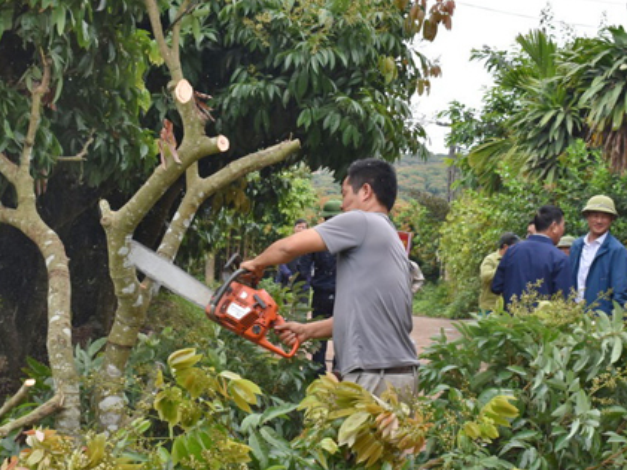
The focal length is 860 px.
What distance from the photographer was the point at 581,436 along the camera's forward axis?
11.8ft

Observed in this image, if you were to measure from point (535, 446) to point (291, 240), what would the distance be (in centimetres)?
141

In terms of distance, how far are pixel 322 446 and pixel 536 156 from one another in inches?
348

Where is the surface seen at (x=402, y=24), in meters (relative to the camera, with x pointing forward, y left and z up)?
(8.53, -0.88, 2.08)

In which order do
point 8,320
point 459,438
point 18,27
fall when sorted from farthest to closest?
point 8,320, point 18,27, point 459,438

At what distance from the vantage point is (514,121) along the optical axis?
1193 cm

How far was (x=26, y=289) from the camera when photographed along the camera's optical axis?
24.9 ft

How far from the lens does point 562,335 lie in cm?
396

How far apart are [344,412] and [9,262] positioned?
17.0 ft

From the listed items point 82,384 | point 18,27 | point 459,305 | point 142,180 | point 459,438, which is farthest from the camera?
point 459,305

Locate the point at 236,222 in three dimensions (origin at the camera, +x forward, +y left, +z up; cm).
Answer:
(1350, 122, 20)

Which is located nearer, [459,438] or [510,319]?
[459,438]

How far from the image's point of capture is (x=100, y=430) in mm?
3732

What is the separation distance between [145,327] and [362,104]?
4629mm

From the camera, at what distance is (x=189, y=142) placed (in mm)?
3703

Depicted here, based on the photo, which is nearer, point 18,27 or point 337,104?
point 18,27

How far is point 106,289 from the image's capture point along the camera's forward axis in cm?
958

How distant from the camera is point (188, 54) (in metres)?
8.69

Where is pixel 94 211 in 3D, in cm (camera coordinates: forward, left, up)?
(866, 222, 23)

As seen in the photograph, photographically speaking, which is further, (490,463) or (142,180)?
(142,180)

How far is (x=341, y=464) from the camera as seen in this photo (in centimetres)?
316

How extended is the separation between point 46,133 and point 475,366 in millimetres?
2581

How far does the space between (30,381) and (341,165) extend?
5823mm
